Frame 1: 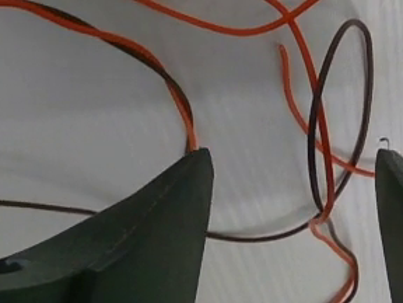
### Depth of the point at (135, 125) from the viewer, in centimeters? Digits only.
17.6

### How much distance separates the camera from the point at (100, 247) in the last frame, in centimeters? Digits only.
8.7

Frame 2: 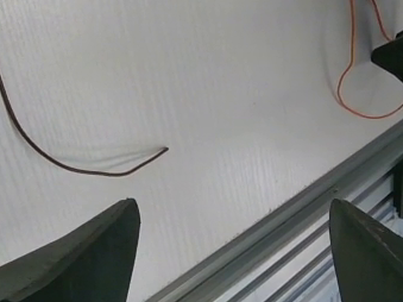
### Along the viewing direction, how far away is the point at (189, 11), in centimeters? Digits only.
26.7

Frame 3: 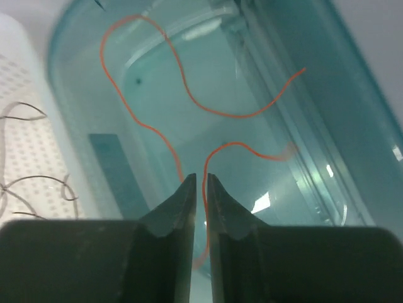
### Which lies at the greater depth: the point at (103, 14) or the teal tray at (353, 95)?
point at (103, 14)

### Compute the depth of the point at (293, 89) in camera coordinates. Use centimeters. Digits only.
26.5

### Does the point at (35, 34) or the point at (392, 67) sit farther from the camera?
point at (35, 34)

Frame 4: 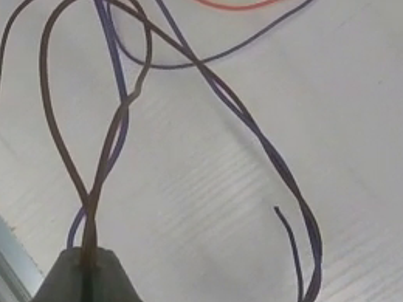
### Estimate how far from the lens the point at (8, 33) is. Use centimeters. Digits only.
33.4

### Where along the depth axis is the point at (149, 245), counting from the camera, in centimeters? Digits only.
31.0

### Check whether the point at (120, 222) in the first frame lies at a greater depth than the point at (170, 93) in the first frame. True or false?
false

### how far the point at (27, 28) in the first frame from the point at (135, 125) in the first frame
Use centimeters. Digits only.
4.2

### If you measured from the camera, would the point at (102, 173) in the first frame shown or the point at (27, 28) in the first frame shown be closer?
point at (27, 28) in the first frame shown

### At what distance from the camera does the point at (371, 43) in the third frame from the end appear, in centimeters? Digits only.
40.0

